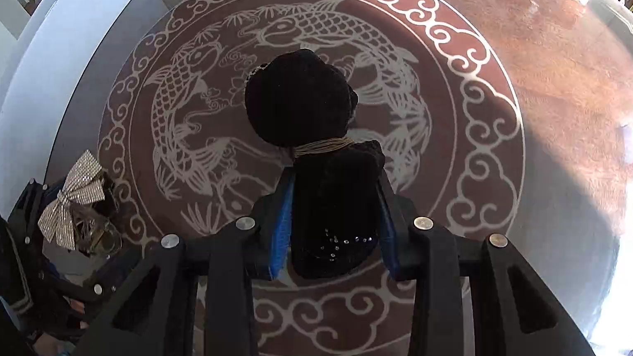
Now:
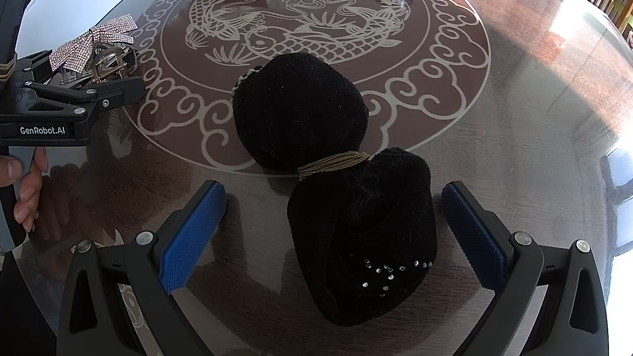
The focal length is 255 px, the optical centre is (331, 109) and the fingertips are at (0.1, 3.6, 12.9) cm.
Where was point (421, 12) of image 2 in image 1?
[446, 126]
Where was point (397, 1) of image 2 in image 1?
[415, 104]
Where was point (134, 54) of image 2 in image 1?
[110, 191]
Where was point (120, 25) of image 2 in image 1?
[84, 174]
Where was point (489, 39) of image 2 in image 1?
[526, 162]
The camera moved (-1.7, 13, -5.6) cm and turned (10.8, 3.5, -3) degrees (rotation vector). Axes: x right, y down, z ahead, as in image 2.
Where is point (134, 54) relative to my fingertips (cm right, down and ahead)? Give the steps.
Same point in image 1: (110, 191)
Lens distortion: too large to triangulate
Depth ≈ 16.7 cm
Right of the camera ≈ -17.0 cm
Down from the camera ≈ -4.8 cm
Offset = (right, down, depth) - fingertips = (-17.0, -4.8, 16.7) - (0.1, 3.6, 12.9) = (-17.1, -8.4, 3.8) cm
Between the fingers? no
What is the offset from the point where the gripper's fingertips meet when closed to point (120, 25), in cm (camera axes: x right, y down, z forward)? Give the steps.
Same point in image 1: (84, 174)
Lens distortion: too large to triangulate
Depth ≈ 15.2 cm
Right of the camera ≈ -18.1 cm
Down from the camera ≈ -7.2 cm
Offset = (right, down, depth) - fingertips = (-18.1, -7.2, 15.2) - (0.1, 3.6, 12.9) = (-18.2, -10.8, 2.3) cm
Between the fingers? no
